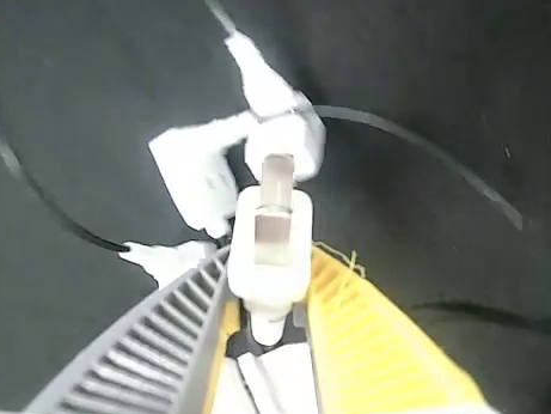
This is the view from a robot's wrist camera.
<question>Distance from camera: which is greater, the two-prong plug seen at (x=269, y=237) or the point at (x=445, y=38)?</question>
<answer>The point at (x=445, y=38), it's more distant.</answer>
<question>So how much further back is the point at (x=264, y=46) than the point at (x=501, y=377), then, in m? No need to be exact.</question>
<answer>The gap is 0.04 meters.</answer>
<question>Measured from the camera, is the point at (x=67, y=14) farther than the point at (x=519, y=43)?</question>
<answer>yep</answer>
<question>Distance of the two-prong plug seen at (x=269, y=237) relative to the point at (x=445, y=38), in m? No need to be exact.</question>
<answer>Roughly 0.19 meters in a straight line.</answer>
<question>Estimate how far from the lens the point at (x=537, y=195) is. Answer in m. No need to be exact.</question>
<answer>Depth: 0.25 meters.</answer>
<question>What's the z-distance of the point at (x=507, y=8) from the camera, in m? No need to be exact.</question>
<answer>About 0.25 meters.</answer>
